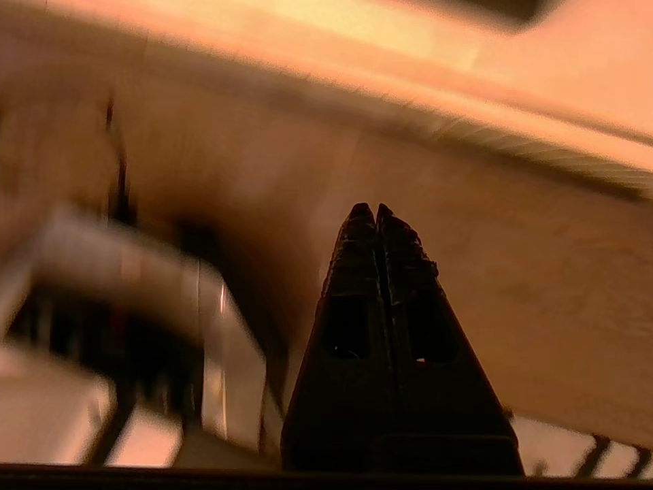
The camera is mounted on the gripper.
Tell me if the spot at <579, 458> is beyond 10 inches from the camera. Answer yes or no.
Yes

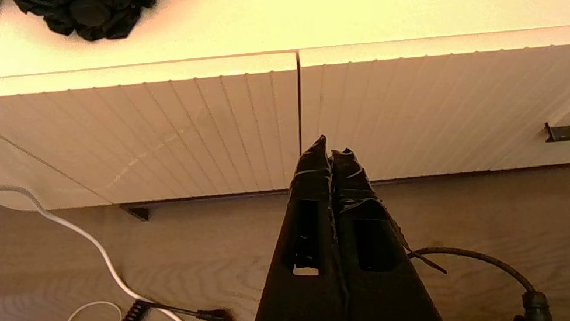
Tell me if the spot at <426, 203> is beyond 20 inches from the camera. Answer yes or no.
Yes

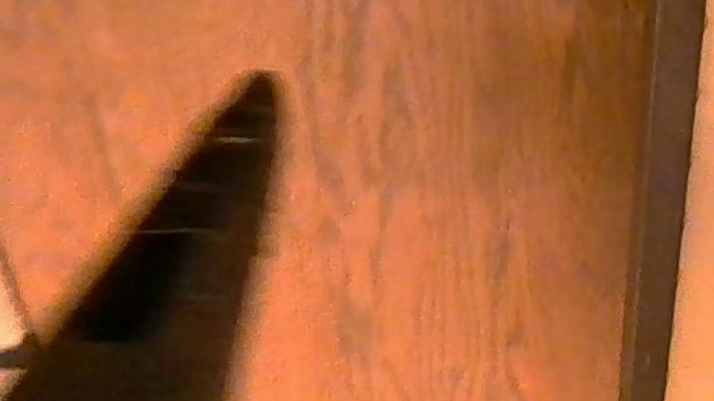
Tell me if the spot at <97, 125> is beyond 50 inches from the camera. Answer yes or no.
No

